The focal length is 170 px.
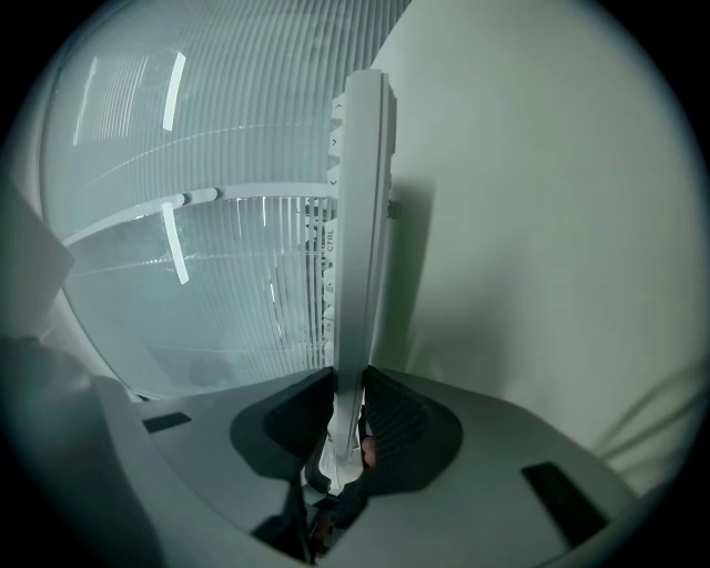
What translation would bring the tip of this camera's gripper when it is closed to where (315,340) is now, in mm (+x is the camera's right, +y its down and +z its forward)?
(-136, 151, 473)

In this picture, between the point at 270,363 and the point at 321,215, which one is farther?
the point at 270,363

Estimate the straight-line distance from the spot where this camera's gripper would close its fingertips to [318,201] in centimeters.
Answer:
39.3

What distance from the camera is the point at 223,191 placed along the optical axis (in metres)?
0.315

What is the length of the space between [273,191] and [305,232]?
0.129 metres

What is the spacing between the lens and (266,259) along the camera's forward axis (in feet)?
1.394

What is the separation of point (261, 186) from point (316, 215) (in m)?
0.154

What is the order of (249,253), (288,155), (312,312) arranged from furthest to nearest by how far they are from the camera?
(312,312)
(249,253)
(288,155)

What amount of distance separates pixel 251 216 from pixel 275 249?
0.105 meters

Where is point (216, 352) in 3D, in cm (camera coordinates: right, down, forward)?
(-53.5, 26.6, 51.3)

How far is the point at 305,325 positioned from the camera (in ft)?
1.792

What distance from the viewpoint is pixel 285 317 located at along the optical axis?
51.7cm

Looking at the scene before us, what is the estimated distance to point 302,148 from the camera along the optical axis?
324 mm

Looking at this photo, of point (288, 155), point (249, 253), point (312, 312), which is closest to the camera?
point (288, 155)

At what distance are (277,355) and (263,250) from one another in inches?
15.95

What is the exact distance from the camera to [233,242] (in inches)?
15.05

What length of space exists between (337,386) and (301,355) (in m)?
0.581

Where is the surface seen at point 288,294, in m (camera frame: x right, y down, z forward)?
(-0.200, 0.033, 0.486)

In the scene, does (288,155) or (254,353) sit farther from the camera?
(254,353)

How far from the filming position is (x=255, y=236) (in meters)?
0.392

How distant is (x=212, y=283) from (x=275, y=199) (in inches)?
12.32

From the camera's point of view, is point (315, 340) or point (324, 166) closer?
point (324, 166)

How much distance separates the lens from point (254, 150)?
29.7cm

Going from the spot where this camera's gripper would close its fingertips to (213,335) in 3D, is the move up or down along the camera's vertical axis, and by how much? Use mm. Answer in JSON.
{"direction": "down", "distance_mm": 134}

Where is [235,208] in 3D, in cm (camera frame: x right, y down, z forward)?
(-30.0, -19.0, 34.7)

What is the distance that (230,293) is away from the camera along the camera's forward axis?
43.9 cm
